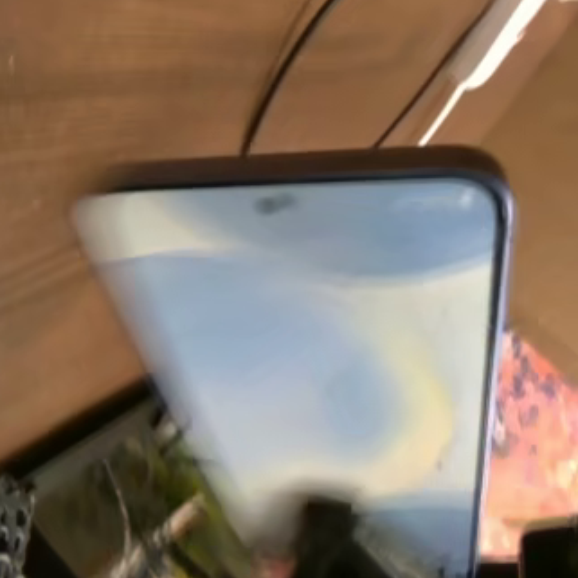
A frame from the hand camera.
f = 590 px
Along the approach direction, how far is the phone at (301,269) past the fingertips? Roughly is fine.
Something like 3 cm.
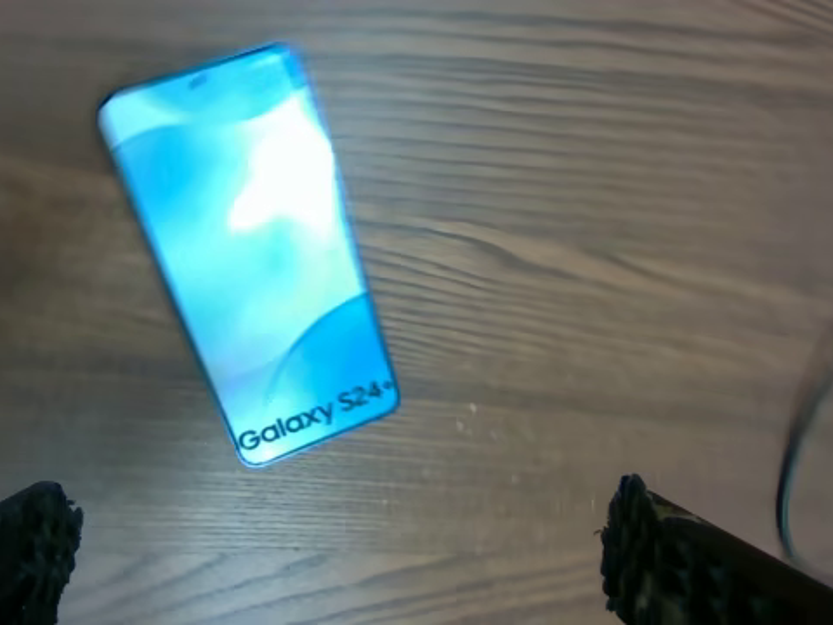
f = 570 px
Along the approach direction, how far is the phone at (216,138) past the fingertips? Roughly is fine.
Something like 14 cm.
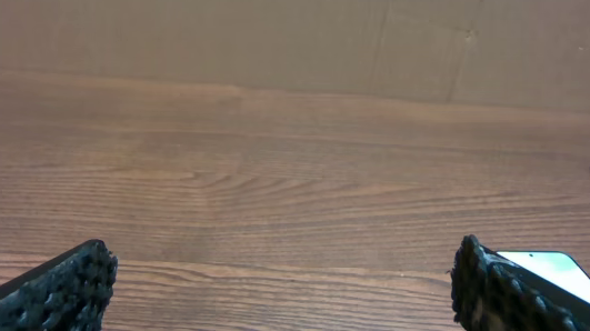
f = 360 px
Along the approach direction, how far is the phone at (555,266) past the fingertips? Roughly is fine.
Something like 16 cm.
